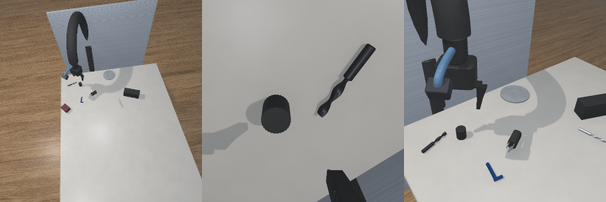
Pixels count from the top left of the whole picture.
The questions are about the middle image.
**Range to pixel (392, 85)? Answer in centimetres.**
About 22.8 cm from the camera.

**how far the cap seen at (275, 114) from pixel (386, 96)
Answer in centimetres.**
Estimated: 10.8 cm.

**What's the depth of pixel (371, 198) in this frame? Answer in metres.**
Looks like 0.588 m.

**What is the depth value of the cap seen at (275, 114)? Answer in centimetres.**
19.7 cm or so.

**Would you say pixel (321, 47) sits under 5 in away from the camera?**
no

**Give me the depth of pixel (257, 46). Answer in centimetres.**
Its depth is about 20.0 cm.

